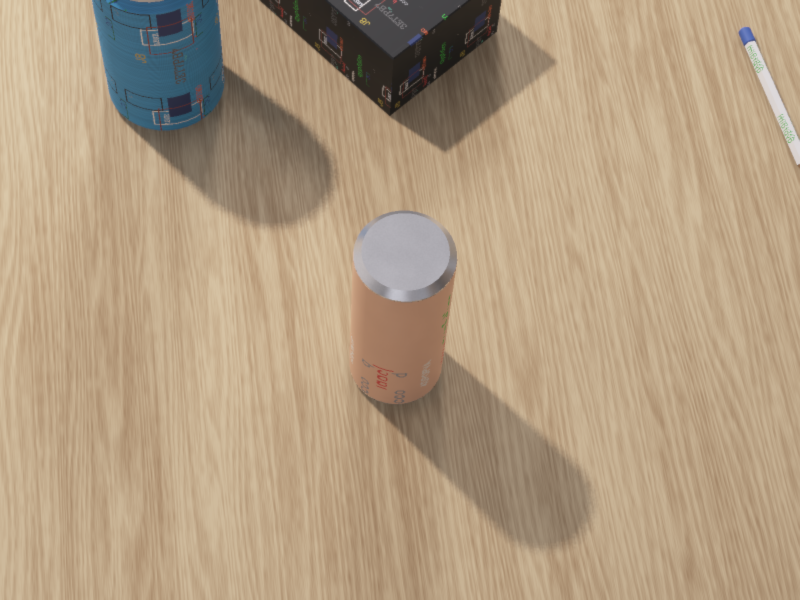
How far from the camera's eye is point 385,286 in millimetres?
874

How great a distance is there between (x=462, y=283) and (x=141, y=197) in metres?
0.200

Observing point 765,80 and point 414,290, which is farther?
point 765,80

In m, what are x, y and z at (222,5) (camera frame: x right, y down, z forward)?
(-0.113, -0.188, 1.116)

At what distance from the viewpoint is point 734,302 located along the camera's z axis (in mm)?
1031

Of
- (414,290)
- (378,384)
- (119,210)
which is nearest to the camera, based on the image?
(414,290)

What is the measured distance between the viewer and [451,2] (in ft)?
3.440

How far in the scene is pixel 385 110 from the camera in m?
1.080

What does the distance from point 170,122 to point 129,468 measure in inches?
8.66

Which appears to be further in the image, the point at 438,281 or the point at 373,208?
the point at 373,208

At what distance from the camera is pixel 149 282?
1.021 meters

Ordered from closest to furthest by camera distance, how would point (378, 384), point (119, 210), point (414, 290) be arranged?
point (414, 290), point (378, 384), point (119, 210)

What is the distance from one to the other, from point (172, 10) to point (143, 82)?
0.231 feet

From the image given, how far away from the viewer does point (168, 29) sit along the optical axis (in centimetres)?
97.5

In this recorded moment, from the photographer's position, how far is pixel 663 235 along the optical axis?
1.050 meters

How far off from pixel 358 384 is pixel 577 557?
15.6cm

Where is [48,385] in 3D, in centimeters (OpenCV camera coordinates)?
(-19.9, 4.8, 98.8)

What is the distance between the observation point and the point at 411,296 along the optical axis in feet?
2.870

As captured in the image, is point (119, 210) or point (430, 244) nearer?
point (430, 244)

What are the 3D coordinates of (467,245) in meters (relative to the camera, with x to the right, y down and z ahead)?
(0.040, -0.033, 1.041)

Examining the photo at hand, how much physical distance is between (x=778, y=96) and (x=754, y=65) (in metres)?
0.028

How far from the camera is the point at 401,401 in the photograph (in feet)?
3.226

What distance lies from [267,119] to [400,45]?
0.332 feet
